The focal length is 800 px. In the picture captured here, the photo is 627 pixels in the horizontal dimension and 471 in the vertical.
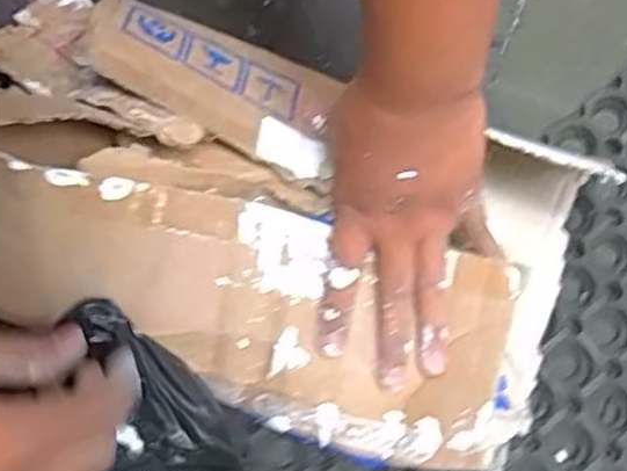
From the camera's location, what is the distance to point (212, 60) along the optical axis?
20.02 inches

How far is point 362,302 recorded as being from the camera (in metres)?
0.47

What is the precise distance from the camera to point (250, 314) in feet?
1.46

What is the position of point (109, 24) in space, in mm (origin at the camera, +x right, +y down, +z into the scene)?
(-120, -123, 469)

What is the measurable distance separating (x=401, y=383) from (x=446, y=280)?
6.5 cm

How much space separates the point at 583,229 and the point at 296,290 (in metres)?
0.21

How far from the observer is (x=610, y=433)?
51.0 cm

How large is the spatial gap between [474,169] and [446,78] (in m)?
0.10

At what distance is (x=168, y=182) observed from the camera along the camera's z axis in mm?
425

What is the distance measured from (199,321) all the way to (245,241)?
5.1 cm

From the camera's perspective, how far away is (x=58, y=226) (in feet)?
1.33

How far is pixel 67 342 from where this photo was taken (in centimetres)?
36.7

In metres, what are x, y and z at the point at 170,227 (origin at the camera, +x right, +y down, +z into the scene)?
(-0.078, -0.004, 0.436)

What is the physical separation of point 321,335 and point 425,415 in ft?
0.25

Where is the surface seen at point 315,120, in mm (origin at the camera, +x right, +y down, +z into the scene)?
(1, -74, 522)

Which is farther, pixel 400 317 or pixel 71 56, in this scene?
pixel 71 56

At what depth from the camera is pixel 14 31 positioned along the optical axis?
1.683ft

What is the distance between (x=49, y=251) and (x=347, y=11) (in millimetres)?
295

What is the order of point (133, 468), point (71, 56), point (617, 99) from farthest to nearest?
point (617, 99)
point (71, 56)
point (133, 468)

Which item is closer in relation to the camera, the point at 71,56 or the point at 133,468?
the point at 133,468

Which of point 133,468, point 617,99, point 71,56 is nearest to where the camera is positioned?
point 133,468

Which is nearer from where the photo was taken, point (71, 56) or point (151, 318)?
point (151, 318)

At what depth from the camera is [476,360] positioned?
458mm
